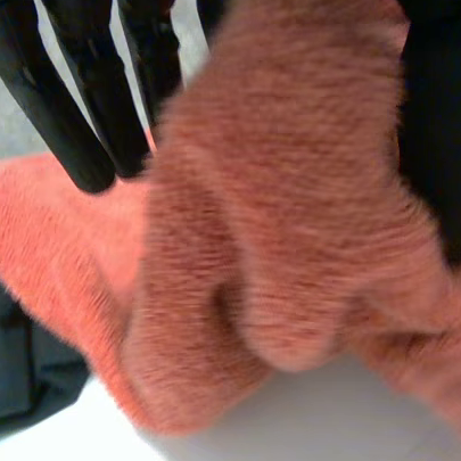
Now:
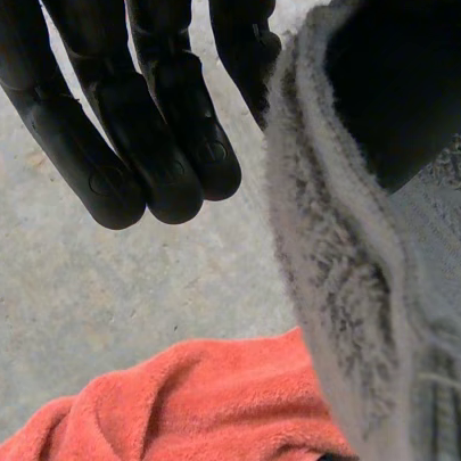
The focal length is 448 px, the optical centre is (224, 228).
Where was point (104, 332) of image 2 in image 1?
out of view
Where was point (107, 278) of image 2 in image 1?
out of view
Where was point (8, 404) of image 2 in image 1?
out of view
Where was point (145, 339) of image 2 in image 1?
out of view
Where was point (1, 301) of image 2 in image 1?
out of view
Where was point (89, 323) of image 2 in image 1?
out of view
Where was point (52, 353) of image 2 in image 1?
out of view
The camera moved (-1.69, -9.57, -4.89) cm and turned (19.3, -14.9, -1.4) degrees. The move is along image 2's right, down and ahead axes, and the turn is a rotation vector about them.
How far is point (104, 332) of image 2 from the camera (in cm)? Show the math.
In image 1: out of view, so can't triangulate
Depth by eye ~ 63.1 cm
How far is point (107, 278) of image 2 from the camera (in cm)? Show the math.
In image 1: out of view, so can't triangulate
Depth by eye ~ 63.3 cm
